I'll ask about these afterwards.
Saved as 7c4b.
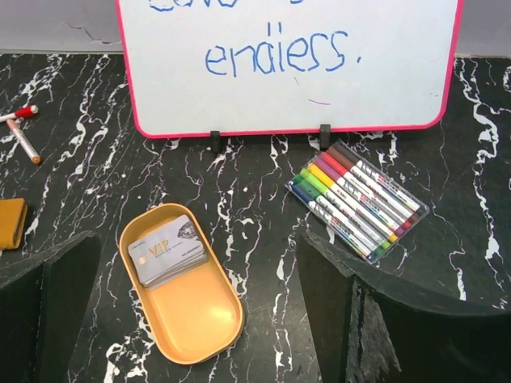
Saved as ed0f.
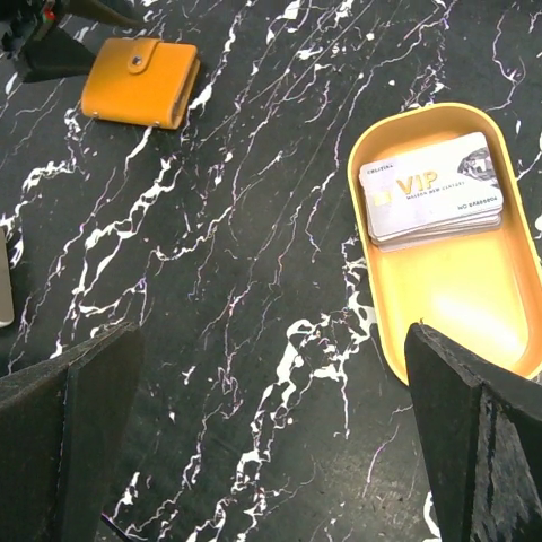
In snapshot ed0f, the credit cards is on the right.
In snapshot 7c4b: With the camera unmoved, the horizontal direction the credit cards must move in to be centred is right.
